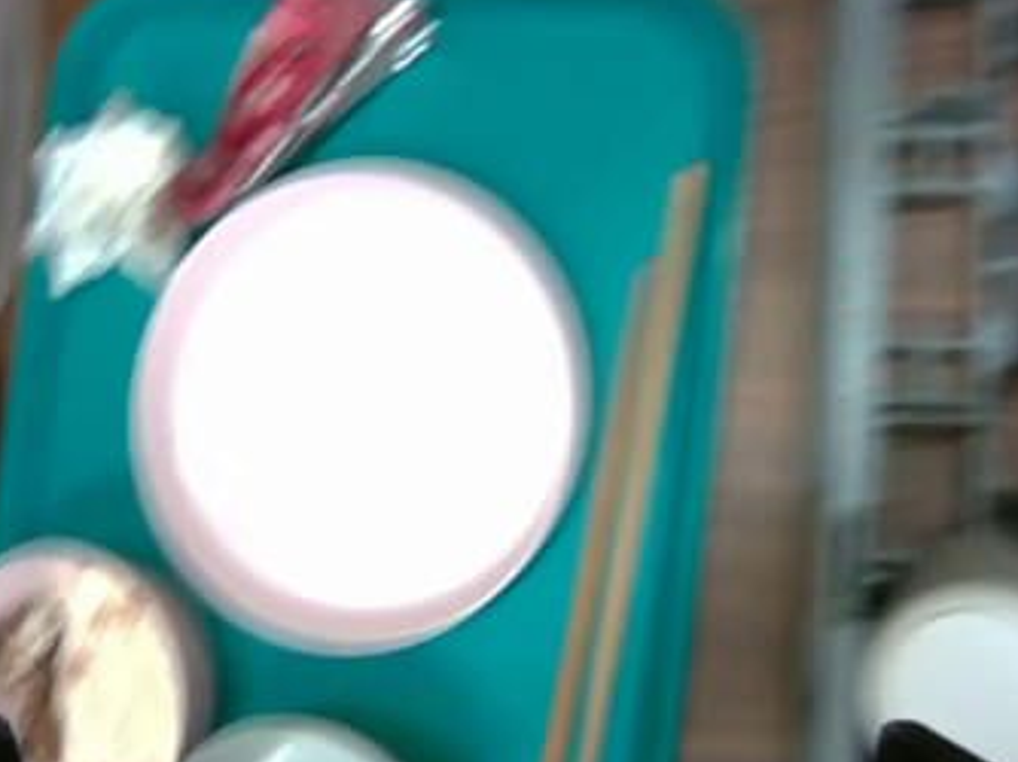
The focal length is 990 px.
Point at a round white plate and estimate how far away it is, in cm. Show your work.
Location: (364, 388)
Endpoints: (189, 575), (530, 234)
Apparent span = √((530 − 189)² + (575 − 234)²) = 482 px
Real span ≈ 19.2 cm
Depth = focal length × real span / apparent span = 990 × 19.2 / 482 = 39.4 cm
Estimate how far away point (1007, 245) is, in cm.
32.5
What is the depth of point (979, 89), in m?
0.33
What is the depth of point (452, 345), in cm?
38.5
